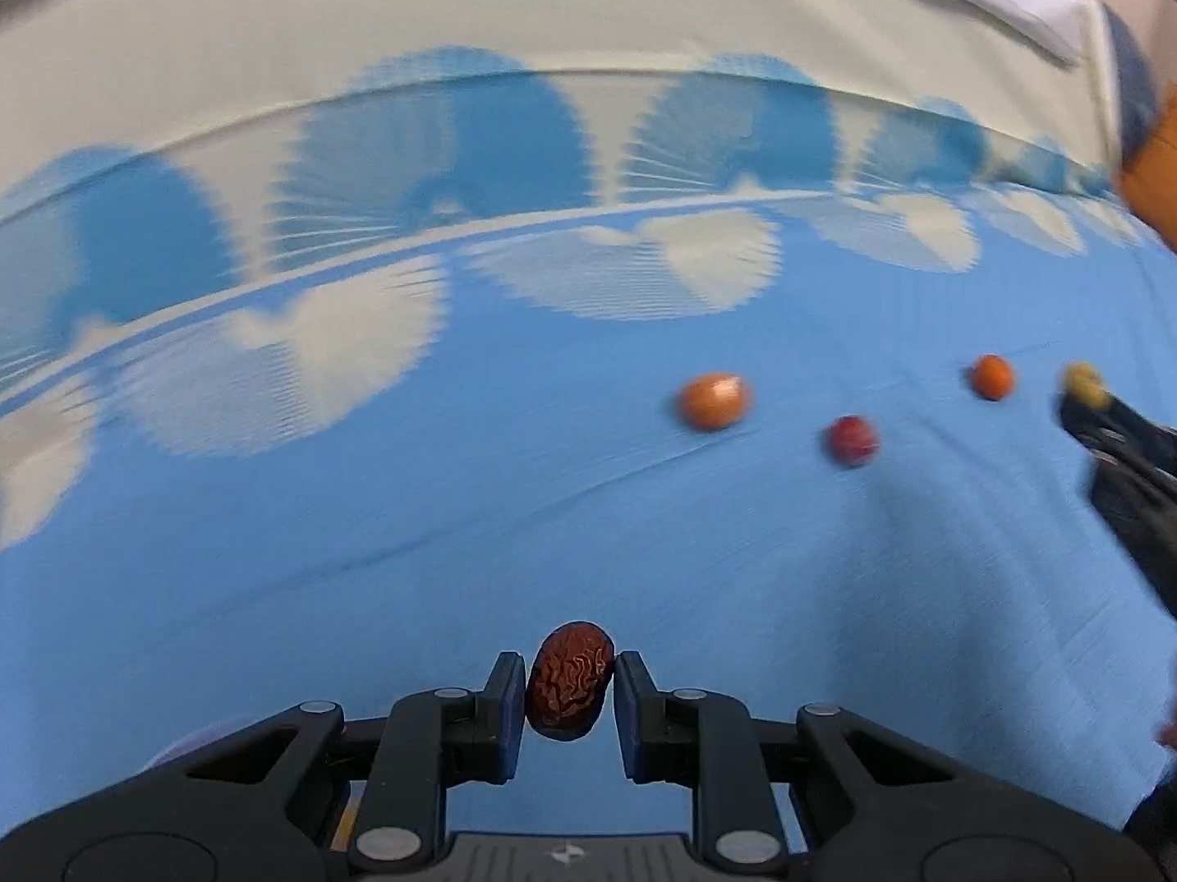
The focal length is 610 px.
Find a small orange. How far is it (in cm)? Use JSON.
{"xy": [711, 401], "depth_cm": 35.4}
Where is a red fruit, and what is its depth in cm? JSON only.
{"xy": [852, 442], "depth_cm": 34.4}
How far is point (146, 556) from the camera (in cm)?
31.6
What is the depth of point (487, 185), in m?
0.45
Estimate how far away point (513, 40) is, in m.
0.37
